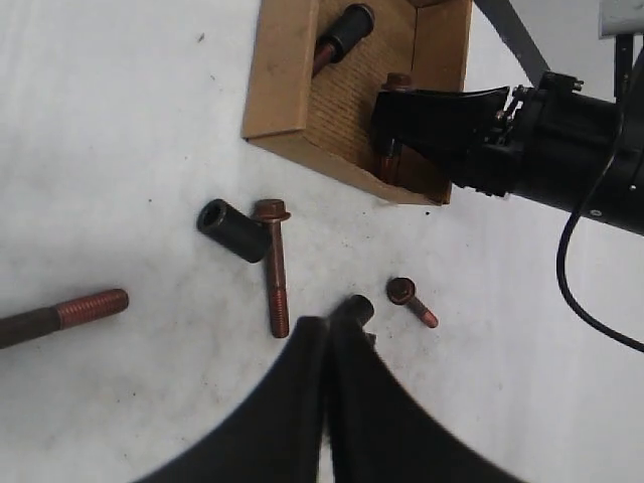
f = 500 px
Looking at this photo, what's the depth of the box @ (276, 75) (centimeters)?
Approx. 24.0 centimeters
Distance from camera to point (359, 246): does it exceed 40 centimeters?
No
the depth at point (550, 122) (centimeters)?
Approx. 25.3 centimeters
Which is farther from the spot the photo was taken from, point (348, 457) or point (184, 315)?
Point (184, 315)
